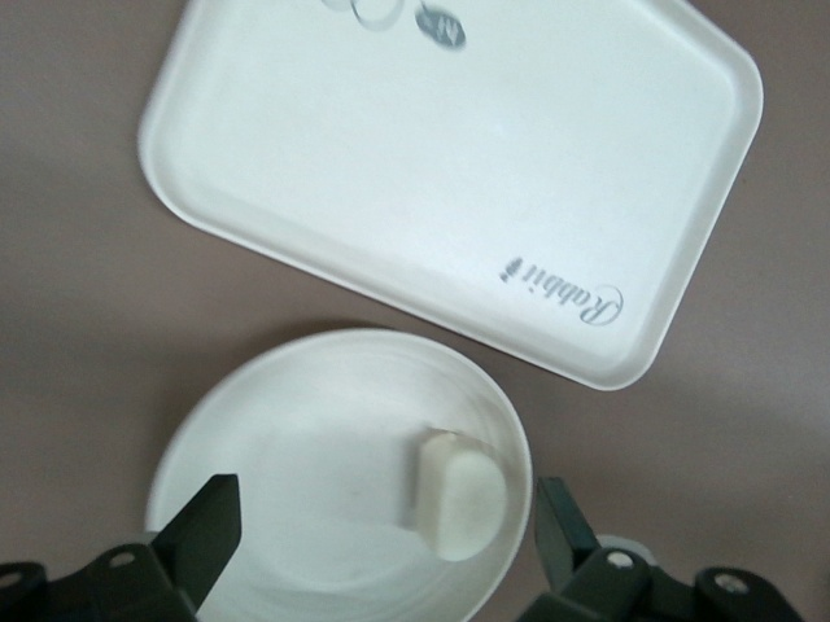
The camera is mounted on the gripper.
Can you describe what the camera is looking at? A white rectangular tray with grey printed designs lies at an angle on a brownish-grey surface. Below it is a round white dish holding one small white item that looks like a bun. Two dark gripper jaws reach in from the bottom of the view.
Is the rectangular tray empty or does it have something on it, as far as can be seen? Empty in the visible part
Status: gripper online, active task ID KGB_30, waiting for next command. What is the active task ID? KGB_30
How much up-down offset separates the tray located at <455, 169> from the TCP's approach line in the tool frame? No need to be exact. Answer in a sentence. In the tool frame, the up-or-down offset from the tool line to the tray located at <455, 169> is 131 mm up.
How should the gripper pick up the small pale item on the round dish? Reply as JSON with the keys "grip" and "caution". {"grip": "close the jaws gently on opposite sides of the item", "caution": "it may be soft, so avoid squeezing hard, and keep the jaws clear of the dish's rim"}
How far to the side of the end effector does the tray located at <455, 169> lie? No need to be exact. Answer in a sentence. The horizontal offset in the image from the tool tip to the tray located at <455, 169> is 30 mm to the right.
